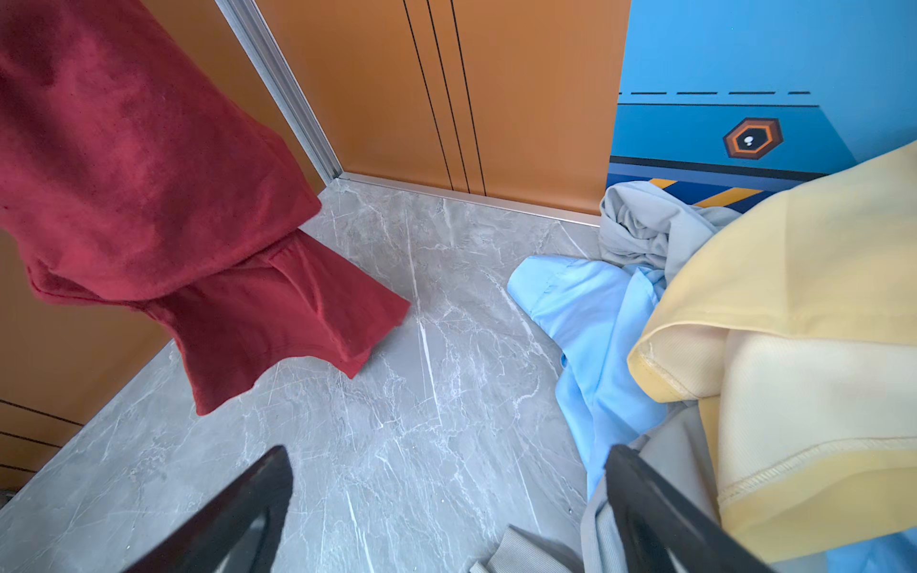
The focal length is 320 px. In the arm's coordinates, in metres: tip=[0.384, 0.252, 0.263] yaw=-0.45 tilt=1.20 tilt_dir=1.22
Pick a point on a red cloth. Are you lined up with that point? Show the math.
Red cloth: at (157, 199)
Going straight down, the gripper lands at: (517, 537)
Error right in the image ≈ -0.168 m
Error up in the image ≈ 0.136 m
Image right, in the arm's axes = (cos(yaw), sin(yaw)) = (cos(-0.45), sin(-0.45)) = (0.900, -0.435)
Image up, in the arm's axes = (-sin(yaw), cos(yaw)) = (0.435, 0.900)
Move = error right * image right + error up * image up = -0.168 * (0.900, -0.435) + 0.136 * (0.435, 0.900) = (-0.092, 0.195) m
Target = tip + move = (0.384, 0.252) + (-0.092, 0.195) = (0.292, 0.447) m
Length of the move = sqrt((-0.092)^2 + 0.195^2) = 0.216 m
Lined up (within 0.02 m)? 0.216 >= 0.02, so no
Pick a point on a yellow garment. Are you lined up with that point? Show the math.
Yellow garment: at (781, 327)
Going straight down, the gripper lands at: (517, 537)
Error right in the image ≈ 0.183 m
Error up in the image ≈ 0.082 m
Image right, in the arm's axes = (cos(yaw), sin(yaw)) = (cos(-0.45), sin(-0.45)) = (0.900, -0.435)
Image up, in the arm's axes = (-sin(yaw), cos(yaw)) = (0.435, 0.900)
Move = error right * image right + error up * image up = 0.183 * (0.900, -0.435) + 0.082 * (0.435, 0.900) = (0.200, -0.006) m
Target = tip + move = (0.384, 0.252) + (0.200, -0.006) = (0.584, 0.246) m
Length of the move = sqrt(0.200^2 + (-0.006)^2) = 0.200 m
Lined up (within 0.02 m)? 0.200 >= 0.02, so no
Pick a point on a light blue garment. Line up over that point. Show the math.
Light blue garment: at (590, 303)
Going straight down, the gripper lands at: (517, 537)
Error right in the image ≈ 0.107 m
Error up in the image ≈ 0.178 m
Image right, in the arm's axes = (cos(yaw), sin(yaw)) = (cos(-0.45), sin(-0.45)) = (0.900, -0.435)
Image up, in the arm's axes = (-sin(yaw), cos(yaw)) = (0.435, 0.900)
Move = error right * image right + error up * image up = 0.107 * (0.900, -0.435) + 0.178 * (0.435, 0.900) = (0.174, 0.114) m
Target = tip + move = (0.384, 0.252) + (0.174, 0.114) = (0.558, 0.366) m
Length of the move = sqrt(0.174^2 + 0.114^2) = 0.208 m
Lined up before the move (within 0.02 m)? 0.208 >= 0.02, so no
